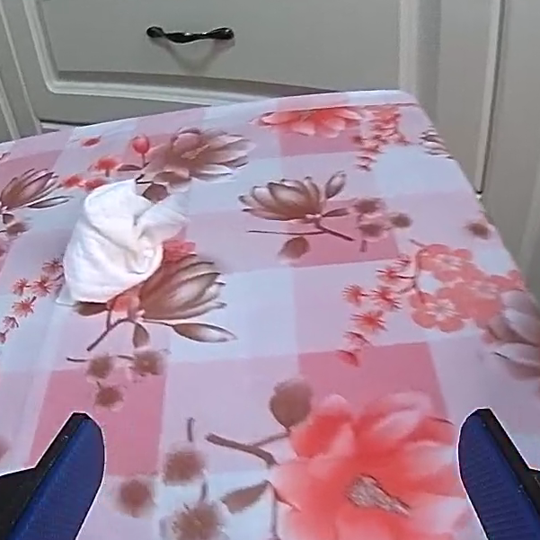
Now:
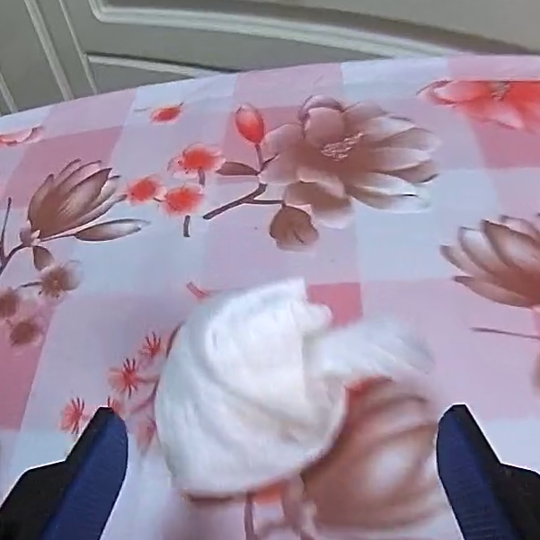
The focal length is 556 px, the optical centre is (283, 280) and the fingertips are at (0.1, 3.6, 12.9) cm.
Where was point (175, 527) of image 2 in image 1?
[69, 326]
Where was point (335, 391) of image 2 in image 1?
[154, 242]
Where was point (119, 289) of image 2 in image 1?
[53, 228]
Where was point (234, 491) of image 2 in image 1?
[102, 301]
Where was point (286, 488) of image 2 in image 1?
[130, 301]
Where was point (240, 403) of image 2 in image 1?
[101, 238]
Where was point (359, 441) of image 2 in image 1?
[173, 282]
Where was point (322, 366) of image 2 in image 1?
[143, 222]
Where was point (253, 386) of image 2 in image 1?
[106, 225]
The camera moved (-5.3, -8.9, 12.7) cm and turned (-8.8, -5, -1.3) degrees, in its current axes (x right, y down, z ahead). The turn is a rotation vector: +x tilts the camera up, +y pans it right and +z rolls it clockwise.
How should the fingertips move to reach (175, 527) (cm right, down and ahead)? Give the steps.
In image 1: (69, 326)
Lens distortion: significant, but it mostly cancels in the depth
Without the rotation = (69, 326) rotated by (8.8, 5, 1.3) degrees = (123, 236)
Disparity in y = 236 - 527 = -291 px
Pixels from centre = 236 - 280 = -44 px
Depth = (focal length * move down - pixels from centre * move ahead) / disparity = (556 * (-8.9) - (-44) * 12.7) / (-291) = (-4948.4 - (-558.8)) / (-291) = -4389.6 / (-291) = 15.1 cm
Right of the camera ≈ -3.2 cm
Down from the camera ≈ 7.3 cm
From the fingertips = (right, down, depth) - fingertips = (-3.2, 7.3, 15.1) - (0.1, 3.6, 12.9) = (-3.3, 3.7, 2.2) cm
Between the fingers? no
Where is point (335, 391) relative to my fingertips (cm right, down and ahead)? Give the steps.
In image 1: (154, 242)
Lens distortion: small
Without the rotation = (154, 242) rotated by (8.8, 5, 1.3) degrees = (204, 153)
Disparity in y = 153 - 391 = -238 px
Pixels from centre = 153 - 280 = -127 px
Depth = (focal length * move down - pixels from centre * move ahead) / disparity = (556 * (-8.9) - (-127) * 12.7) / (-238) = (-4948.4 - (-1612.9)) / (-238) = -3335.5 / (-238) = 14.0 cm
Right of the camera = (x - centre x) * depth / focal length = (335 - 283) * 14.0 / 556 = 1.3 cm
Down from the camera = (y - centre y) * depth / focal length = (391 - 280) * 14.0 / 556 = 2.8 cm
From the fingertips = (right, down, depth) - fingertips = (1.3, 2.8, 14.0) - (0.1, 3.6, 12.9) = (1.2, -0.8, 1.1) cm
Between the fingers? maybe
